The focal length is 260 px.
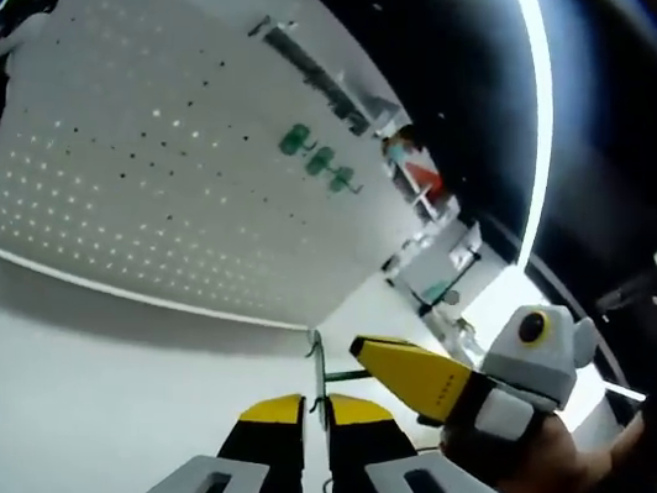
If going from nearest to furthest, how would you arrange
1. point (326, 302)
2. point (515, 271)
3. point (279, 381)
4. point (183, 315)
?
point (183, 315), point (279, 381), point (326, 302), point (515, 271)

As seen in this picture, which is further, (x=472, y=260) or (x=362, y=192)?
(x=472, y=260)

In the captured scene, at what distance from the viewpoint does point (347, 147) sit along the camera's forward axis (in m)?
0.35

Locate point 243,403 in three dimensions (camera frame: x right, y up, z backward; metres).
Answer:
(-0.122, -0.228, -0.321)

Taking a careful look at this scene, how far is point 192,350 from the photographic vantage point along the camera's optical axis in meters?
0.33

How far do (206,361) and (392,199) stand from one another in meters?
0.41

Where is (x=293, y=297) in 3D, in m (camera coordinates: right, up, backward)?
(-0.069, -0.099, -0.506)

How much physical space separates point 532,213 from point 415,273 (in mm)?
2779

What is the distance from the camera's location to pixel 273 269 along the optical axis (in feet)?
1.41

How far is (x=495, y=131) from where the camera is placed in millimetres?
2458

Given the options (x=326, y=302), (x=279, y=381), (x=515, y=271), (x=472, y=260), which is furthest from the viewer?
(x=515, y=271)

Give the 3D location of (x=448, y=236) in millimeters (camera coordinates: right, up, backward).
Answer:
(2532, 249, -5134)

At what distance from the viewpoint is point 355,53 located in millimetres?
2494

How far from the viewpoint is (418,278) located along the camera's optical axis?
5.05m

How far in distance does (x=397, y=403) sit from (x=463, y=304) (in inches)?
196.58

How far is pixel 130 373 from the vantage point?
222 millimetres

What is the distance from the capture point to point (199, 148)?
0.817 ft

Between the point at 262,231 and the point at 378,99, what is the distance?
3248 millimetres

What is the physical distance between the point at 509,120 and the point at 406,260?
334.6 cm

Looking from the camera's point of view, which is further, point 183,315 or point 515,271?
point 515,271

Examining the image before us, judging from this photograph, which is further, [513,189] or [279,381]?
[513,189]

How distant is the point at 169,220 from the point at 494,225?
5245 millimetres

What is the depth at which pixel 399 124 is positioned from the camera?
9.757ft
